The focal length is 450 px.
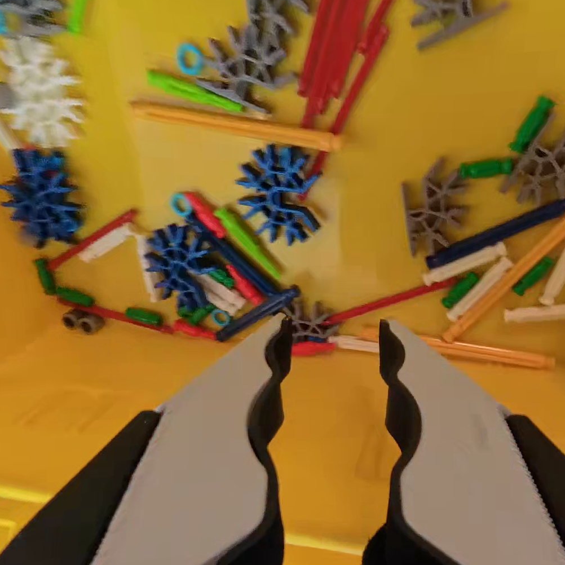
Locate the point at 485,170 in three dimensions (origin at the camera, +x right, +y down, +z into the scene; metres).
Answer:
(0.073, -0.038, 0.163)

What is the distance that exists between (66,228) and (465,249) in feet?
0.566

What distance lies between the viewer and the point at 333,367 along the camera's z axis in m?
0.204

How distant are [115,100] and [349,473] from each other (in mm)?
171

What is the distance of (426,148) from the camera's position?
17.3 cm

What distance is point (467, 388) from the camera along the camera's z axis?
0.095 meters

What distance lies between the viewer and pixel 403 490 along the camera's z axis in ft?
0.230

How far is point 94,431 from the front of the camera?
0.177 meters

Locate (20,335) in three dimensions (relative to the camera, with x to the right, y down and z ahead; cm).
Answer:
(-12.6, 3.0, 24.1)

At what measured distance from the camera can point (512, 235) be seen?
0.550 feet

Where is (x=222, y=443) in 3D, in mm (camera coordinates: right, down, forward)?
(-11, 31, 85)

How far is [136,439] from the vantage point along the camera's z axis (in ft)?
0.288

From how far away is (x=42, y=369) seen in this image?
22.2 cm

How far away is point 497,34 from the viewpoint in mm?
156

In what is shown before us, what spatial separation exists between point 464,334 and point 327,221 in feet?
0.252
